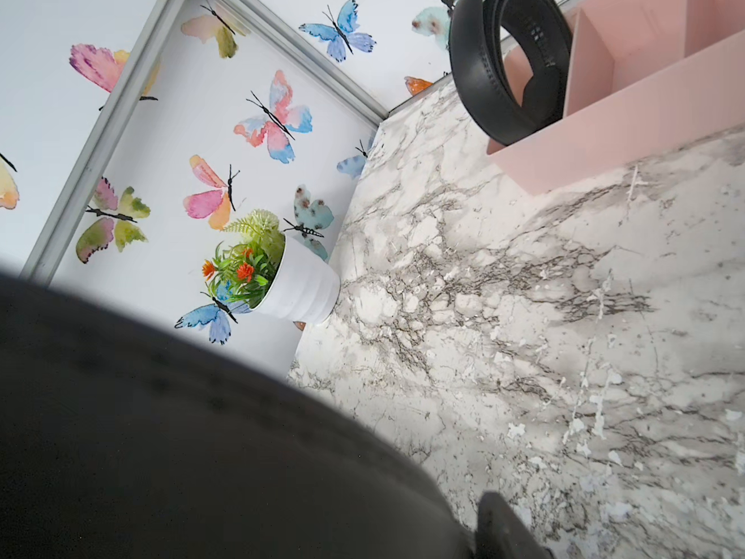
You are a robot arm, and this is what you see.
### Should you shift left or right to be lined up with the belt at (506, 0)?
Right

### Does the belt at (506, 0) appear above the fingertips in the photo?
Yep

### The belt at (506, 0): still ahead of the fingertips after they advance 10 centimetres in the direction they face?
Yep

